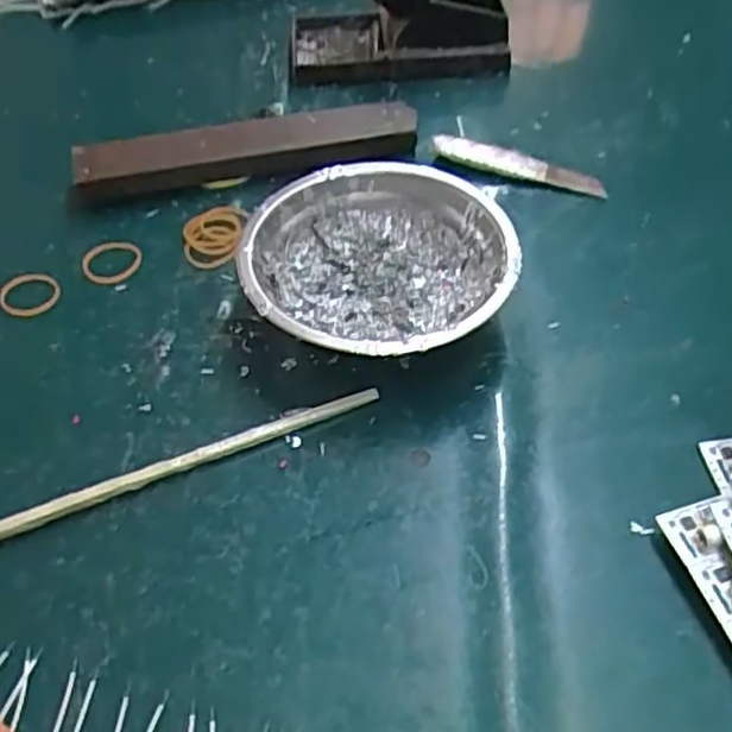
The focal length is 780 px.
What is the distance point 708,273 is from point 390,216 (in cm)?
16.7

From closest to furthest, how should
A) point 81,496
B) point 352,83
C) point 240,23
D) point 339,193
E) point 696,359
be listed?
point 81,496 → point 696,359 → point 339,193 → point 352,83 → point 240,23

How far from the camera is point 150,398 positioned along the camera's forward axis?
36.3 centimetres

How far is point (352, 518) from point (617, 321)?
0.548ft

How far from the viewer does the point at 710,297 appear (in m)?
0.39

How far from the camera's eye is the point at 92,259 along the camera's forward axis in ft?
1.37

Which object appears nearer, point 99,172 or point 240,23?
point 99,172

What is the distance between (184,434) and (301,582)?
8.8 cm

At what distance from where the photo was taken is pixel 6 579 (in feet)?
0.99

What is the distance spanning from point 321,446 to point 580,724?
0.15 metres

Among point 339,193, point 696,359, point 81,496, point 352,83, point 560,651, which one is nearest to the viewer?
point 560,651

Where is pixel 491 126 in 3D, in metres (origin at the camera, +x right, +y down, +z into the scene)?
(0.078, -0.149, 0.486)

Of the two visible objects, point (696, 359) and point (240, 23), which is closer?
point (696, 359)

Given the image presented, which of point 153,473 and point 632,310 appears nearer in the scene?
point 153,473

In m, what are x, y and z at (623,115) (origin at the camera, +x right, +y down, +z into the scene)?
(0.157, -0.153, 0.478)

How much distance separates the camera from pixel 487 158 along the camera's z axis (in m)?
0.45

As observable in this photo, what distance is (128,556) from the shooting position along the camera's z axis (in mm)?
310

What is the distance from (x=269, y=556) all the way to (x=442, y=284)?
16.0cm

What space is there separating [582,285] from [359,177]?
0.13 m

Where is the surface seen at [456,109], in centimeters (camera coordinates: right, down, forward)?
(5.9, -16.7, 51.0)

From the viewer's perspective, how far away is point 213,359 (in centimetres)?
37.6

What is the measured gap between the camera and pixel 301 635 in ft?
0.95

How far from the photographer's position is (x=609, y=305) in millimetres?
389
